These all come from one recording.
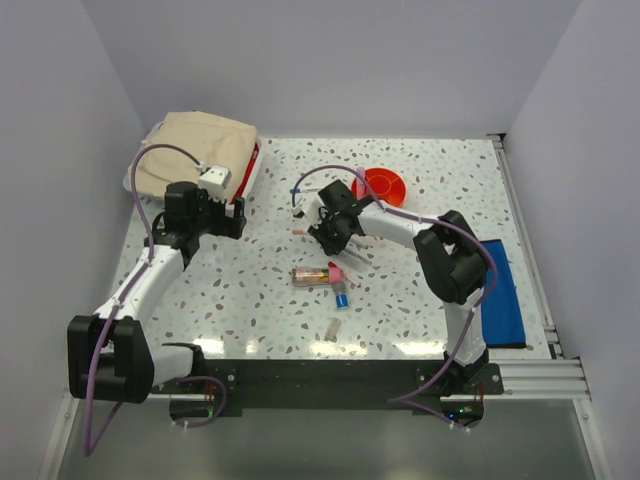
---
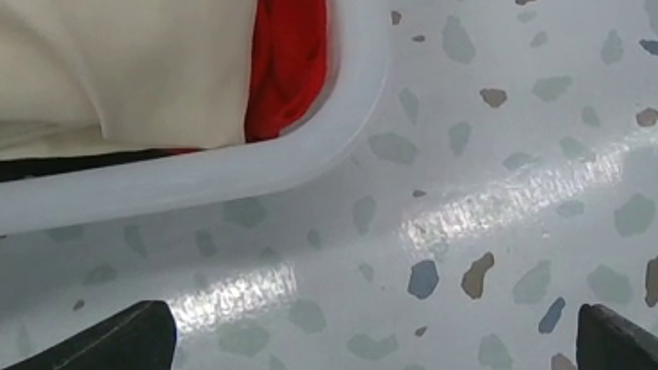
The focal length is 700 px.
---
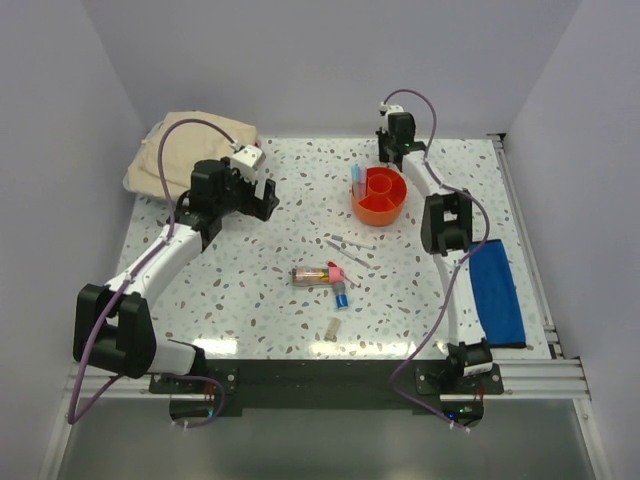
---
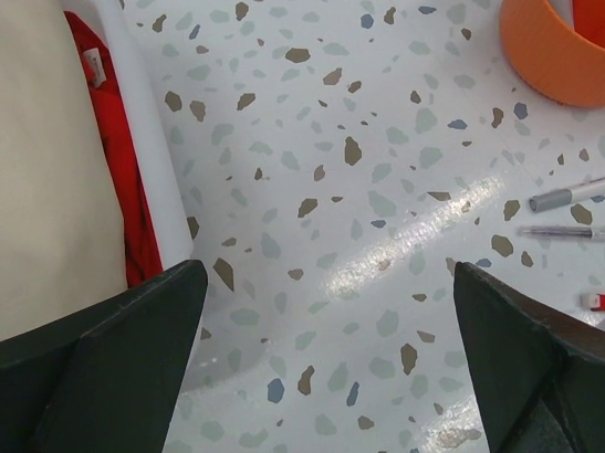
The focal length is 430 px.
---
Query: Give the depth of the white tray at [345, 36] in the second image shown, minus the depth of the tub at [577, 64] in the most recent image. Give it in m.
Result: -0.113 m.
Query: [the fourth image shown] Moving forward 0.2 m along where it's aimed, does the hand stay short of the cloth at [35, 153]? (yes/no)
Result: No.
